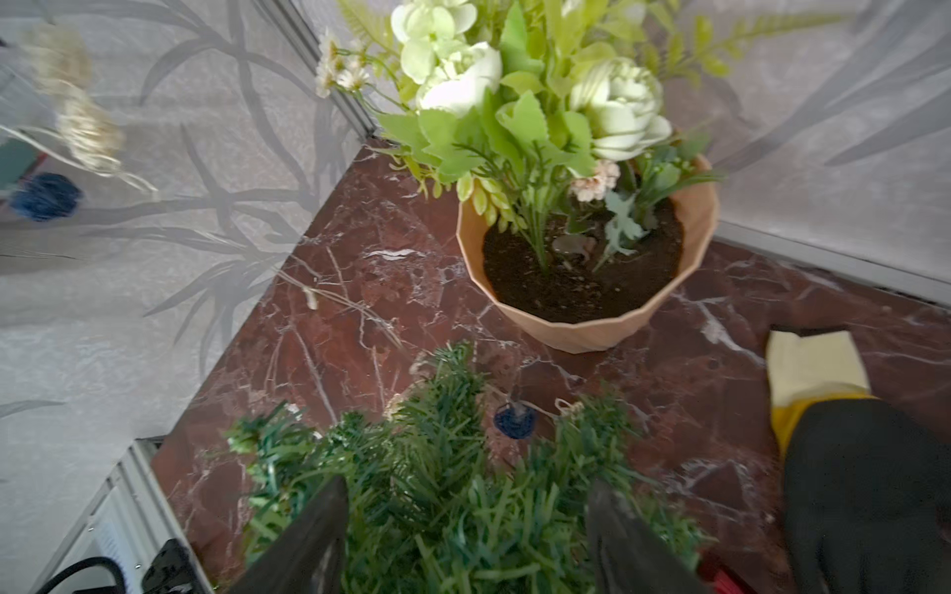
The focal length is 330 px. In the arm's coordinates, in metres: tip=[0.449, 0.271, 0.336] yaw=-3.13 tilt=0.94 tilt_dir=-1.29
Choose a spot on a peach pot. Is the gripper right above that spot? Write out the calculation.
Peach pot: pixel (582, 332)
Where the gripper would land: (563, 470)
Offset right in the picture ≈ 0.038 m
Offset up in the picture ≈ 0.092 m
Picture right, in the arm's axes = (cos(yaw), sin(yaw)) = (cos(-3.13), sin(-3.13)) = (-1.000, -0.012)
Picture up, in the arm's axes = (-sin(yaw), cos(yaw)) = (0.012, -1.000)
Move = offset right × picture right + offset up × picture up = 0.038 × (-1.000, -0.012) + 0.092 × (0.012, -1.000) = (-0.037, -0.092) m
New position = tip + move = (0.449, 0.271) + (-0.037, -0.092) = (0.412, 0.179) m
Distance to move = √((-0.037)² + (-0.092)²) = 0.099 m
Lined up (within 0.02 m)? 0.099 ≥ 0.02, so no
